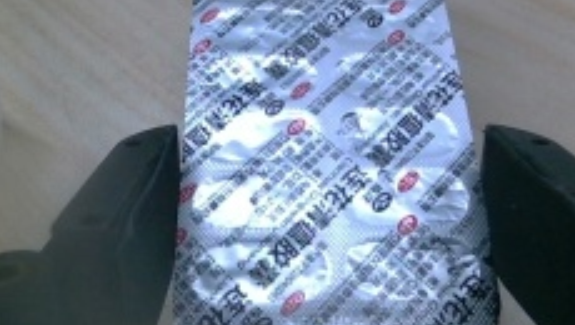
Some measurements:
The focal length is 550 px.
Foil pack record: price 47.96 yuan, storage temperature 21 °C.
Tell me the distance between the camera and the silver foil blister pack seen at 323,153. Round it. Use a full sentence. Answer: The silver foil blister pack seen at 323,153 has a depth from the camera of 4 inches.
Looking at this photo, would you say point 346,6 is nearer to the camera than point 388,141? Answer: no
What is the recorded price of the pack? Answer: 47.96 yuan
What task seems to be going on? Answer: The gripper seems to be picking up or placing a foil pack with printed text.
Checking: how far is point 336,248 from my camera right now? Round it. Use a full sentence. Answer: From the lens, point 336,248 is about 4 inches away.
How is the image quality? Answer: The image is rather soft and low in resolution, with bright glare on the shiny surface.
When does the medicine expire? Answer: I can't tell the expiry date from this photo.
